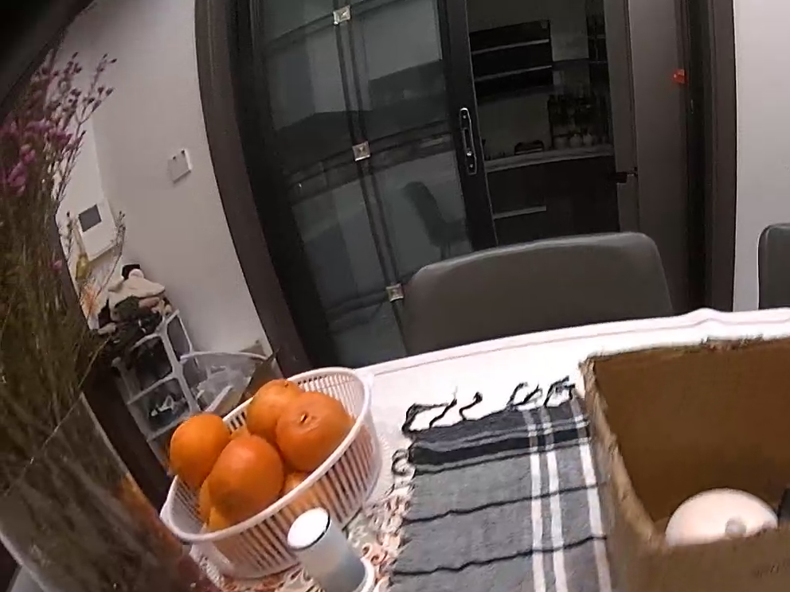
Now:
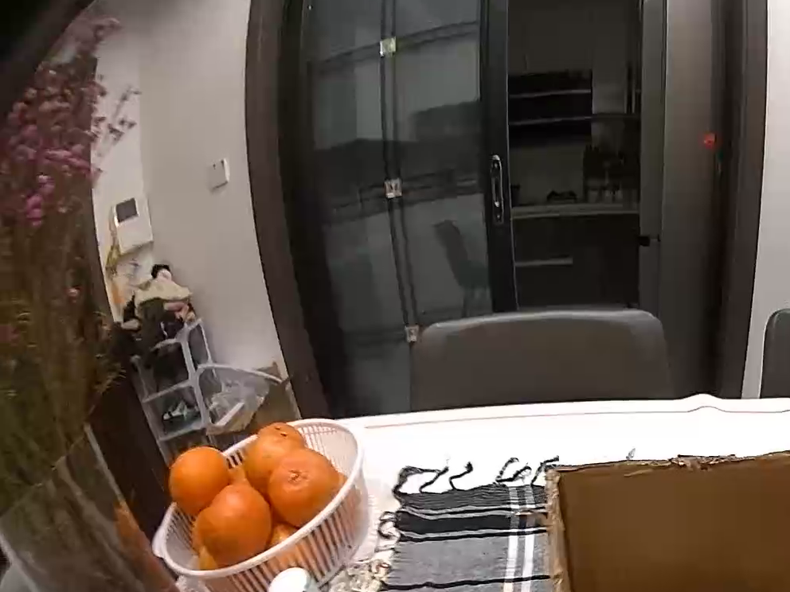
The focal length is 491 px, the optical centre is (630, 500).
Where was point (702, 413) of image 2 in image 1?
[707, 326]
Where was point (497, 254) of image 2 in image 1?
[474, 204]
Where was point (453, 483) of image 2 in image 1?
[464, 414]
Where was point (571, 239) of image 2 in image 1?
[542, 187]
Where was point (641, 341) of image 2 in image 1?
[636, 261]
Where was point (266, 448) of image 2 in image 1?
[269, 399]
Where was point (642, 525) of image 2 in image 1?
[676, 413]
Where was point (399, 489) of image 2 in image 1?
[408, 427]
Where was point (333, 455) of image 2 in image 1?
[340, 396]
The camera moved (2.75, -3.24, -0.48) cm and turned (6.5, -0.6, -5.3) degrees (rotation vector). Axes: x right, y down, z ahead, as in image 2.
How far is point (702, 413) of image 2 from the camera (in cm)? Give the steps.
Same point in image 1: (707, 326)
Lens distortion: too large to triangulate
Estimated depth: about 63.8 cm
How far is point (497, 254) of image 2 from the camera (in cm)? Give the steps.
Same point in image 1: (474, 204)
Lens distortion: too large to triangulate
Estimated depth: about 130.8 cm
